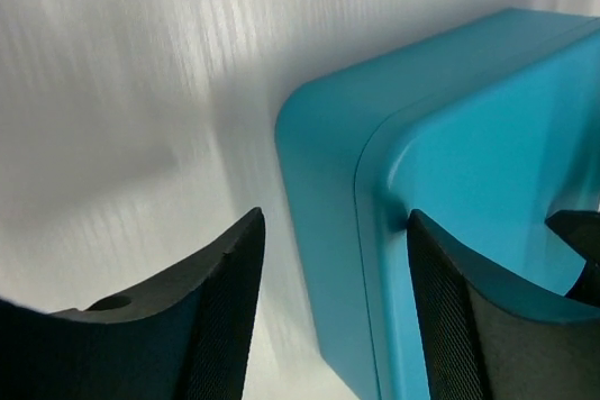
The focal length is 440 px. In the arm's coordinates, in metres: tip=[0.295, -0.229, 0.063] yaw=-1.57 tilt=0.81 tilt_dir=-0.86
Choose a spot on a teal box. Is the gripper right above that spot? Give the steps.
Teal box: at (480, 125)
Spot straight below the gripper: (263, 175)
Gap right in the image ≈ 0.054 m
Gap up in the image ≈ 0.027 m
Image right, in the arm's axes = (cos(yaw), sin(yaw)) = (cos(-1.57), sin(-1.57)) = (0.001, -1.000)
Image up, in the arm's axes = (-sin(yaw), cos(yaw)) = (1.000, 0.001)
Move = gap right × image right + gap up × image up = 0.054 × (0.001, -1.000) + 0.027 × (1.000, 0.001) = (0.027, -0.054) m
Goal = tip + move = (0.295, -0.229) + (0.027, -0.054) = (0.322, -0.283) m
Distance to move = √(0.027² + (-0.054)²) = 0.060 m
Lined up (within 0.02 m)? 0.060 ≥ 0.02, so no
